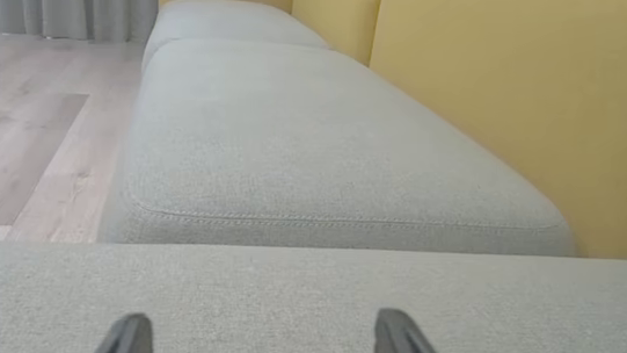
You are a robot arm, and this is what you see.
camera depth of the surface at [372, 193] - 65.9 cm
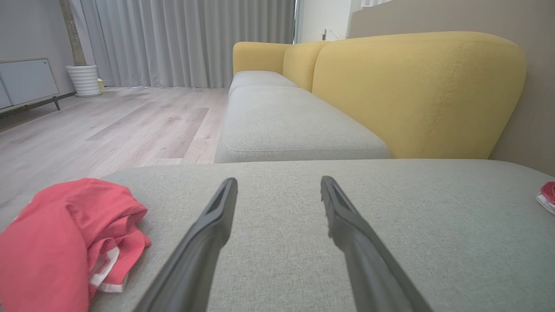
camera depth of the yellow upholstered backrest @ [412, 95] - 65.2 cm
